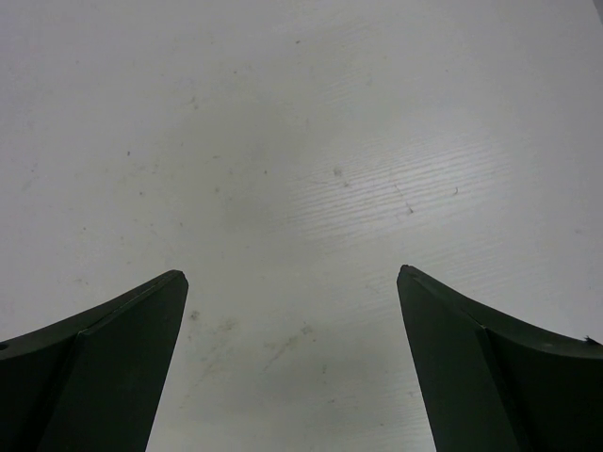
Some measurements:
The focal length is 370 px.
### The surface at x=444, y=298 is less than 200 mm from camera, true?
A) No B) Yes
B)

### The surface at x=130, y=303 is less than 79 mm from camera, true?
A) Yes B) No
B)

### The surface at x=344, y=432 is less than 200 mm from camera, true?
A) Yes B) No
B)

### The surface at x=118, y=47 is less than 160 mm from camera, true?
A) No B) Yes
A)

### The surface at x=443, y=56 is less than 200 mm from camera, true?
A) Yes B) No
B)

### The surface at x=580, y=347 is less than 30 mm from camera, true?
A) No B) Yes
A)

